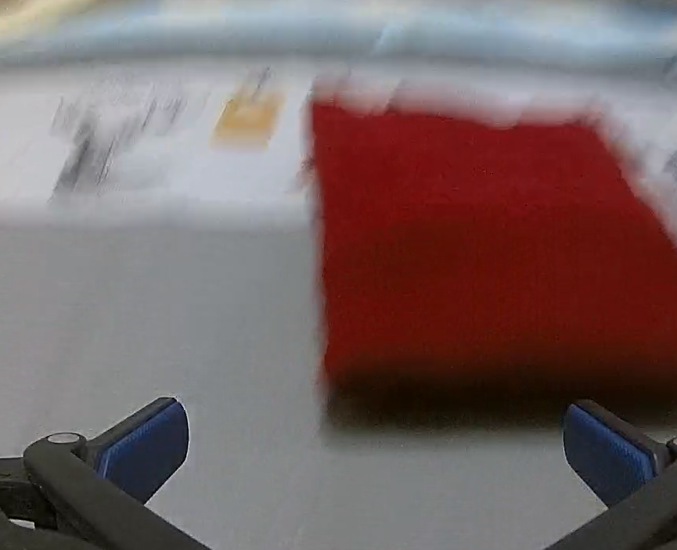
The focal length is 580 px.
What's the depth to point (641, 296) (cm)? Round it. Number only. 31
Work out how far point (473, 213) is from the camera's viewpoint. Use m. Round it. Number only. 0.34
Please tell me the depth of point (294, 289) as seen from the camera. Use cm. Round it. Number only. 42
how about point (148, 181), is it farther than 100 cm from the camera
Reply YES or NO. NO.
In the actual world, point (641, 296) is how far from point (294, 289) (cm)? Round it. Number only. 24
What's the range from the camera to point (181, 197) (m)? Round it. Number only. 0.50
